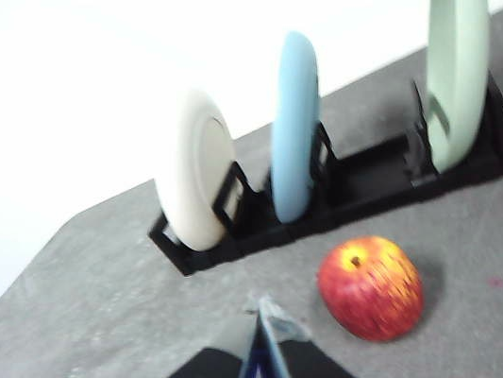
how wide is the apple, more than 3 cm?
Answer: Yep
If you measured the blue plate with a tape, what would you get along its longest side?
Answer: Roughly 18.0 cm
How far into the scene is the apple, counting from the camera?
Answer: Roughly 29.1 cm
